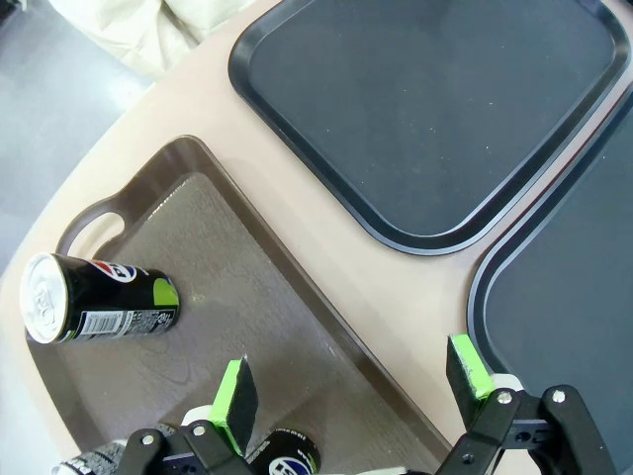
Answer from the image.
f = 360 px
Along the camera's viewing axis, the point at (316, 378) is 9 in out.
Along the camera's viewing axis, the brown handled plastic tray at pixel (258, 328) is 10 in out.
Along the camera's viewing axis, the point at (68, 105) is 42 in out.
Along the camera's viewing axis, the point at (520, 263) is 9 in out.
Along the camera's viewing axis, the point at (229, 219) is 10 in out.
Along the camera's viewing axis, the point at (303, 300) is 10 in out.
